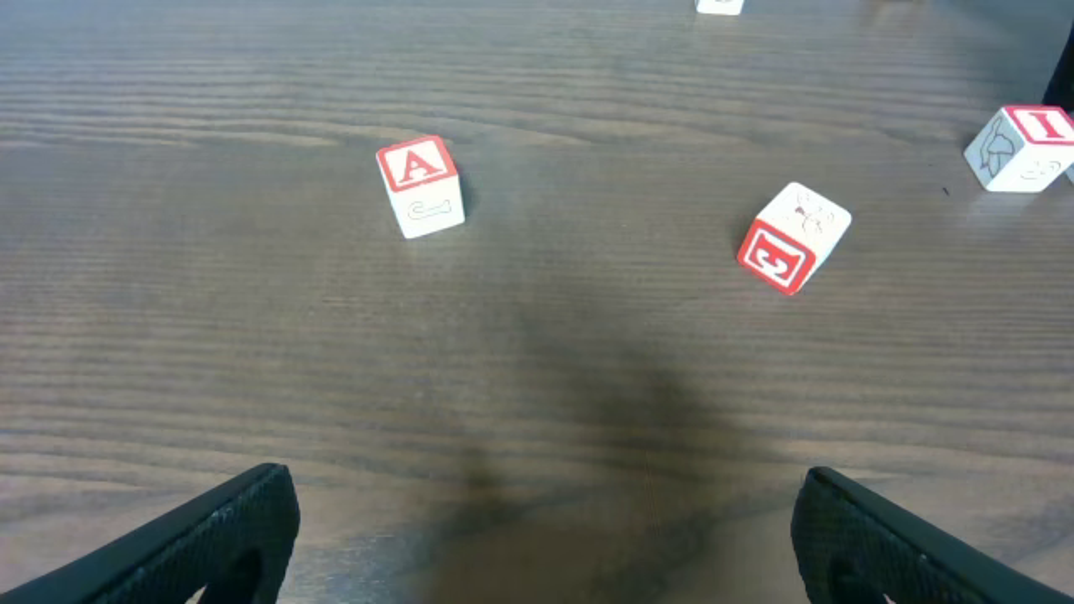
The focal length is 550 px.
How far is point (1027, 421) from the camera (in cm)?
20.8
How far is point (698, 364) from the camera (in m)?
0.22
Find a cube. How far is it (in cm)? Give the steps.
Pixel: (799, 225)
Edge pixels: (764, 278), (820, 196)
Apparent size = √((820 - 764)² + (278 - 196)²) = 99 px
Actual size ≈ 4.1 cm
Depth = focal length × actual size / apparent size = 550 × 4.1 / 99 = 22.8 cm
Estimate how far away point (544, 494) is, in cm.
19.0
